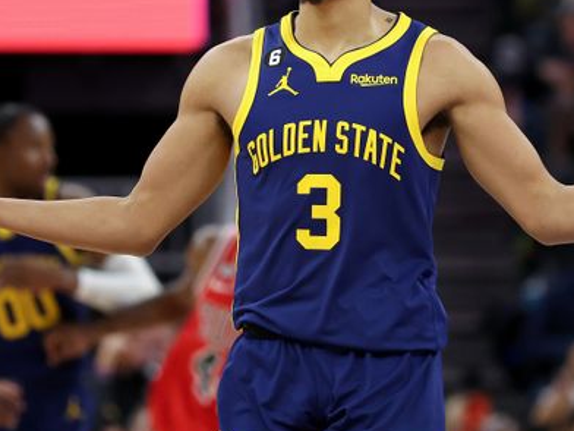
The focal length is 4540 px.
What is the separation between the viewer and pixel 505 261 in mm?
30607

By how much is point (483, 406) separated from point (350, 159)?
1468cm

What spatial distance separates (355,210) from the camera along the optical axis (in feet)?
35.0

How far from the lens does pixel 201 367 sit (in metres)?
17.1

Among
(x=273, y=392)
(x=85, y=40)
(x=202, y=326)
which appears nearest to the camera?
(x=273, y=392)

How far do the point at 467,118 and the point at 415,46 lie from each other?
23cm

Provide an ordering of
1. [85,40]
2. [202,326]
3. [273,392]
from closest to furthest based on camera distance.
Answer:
1. [273,392]
2. [202,326]
3. [85,40]

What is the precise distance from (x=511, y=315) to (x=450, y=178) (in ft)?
12.8

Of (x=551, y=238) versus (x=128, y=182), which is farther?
(x=128, y=182)

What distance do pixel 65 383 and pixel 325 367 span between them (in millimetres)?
6200

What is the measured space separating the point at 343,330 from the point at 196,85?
877mm

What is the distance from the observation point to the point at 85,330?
1616 centimetres

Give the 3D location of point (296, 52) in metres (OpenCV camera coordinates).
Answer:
(0.02, -0.40, 11.01)

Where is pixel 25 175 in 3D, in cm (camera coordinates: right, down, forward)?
(-93, -14, 1611)

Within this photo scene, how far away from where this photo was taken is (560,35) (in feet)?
101

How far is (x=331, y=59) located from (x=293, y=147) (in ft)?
1.04

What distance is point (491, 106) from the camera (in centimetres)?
1096

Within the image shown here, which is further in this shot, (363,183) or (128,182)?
(128,182)

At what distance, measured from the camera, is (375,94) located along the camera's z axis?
1078 centimetres

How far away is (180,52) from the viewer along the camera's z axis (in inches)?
1156

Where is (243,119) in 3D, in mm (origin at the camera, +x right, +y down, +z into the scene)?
(-104, -230, 10900)

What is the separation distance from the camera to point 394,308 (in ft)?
35.0

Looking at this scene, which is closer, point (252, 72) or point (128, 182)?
point (252, 72)
